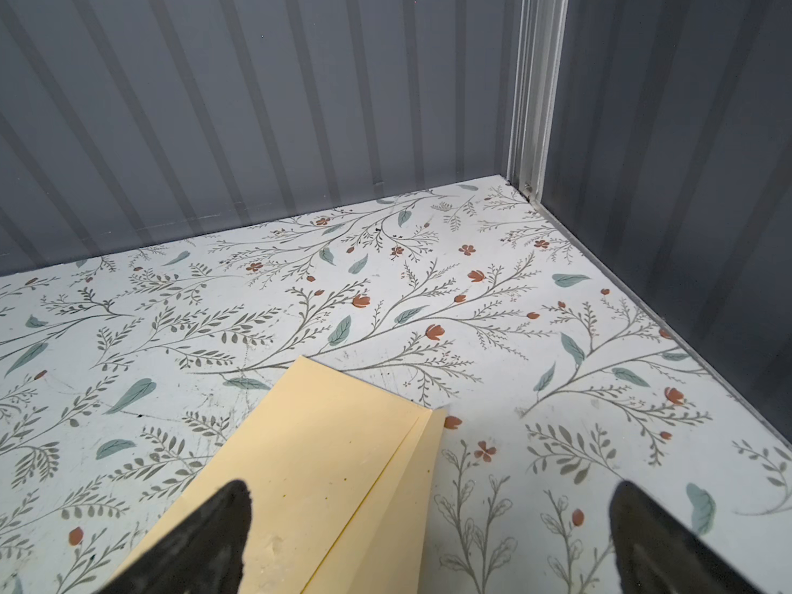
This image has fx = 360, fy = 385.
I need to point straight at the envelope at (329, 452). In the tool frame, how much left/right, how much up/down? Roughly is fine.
6 centimeters to the left, 9 centimeters down.
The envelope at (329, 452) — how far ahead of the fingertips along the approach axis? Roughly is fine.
9 centimeters.
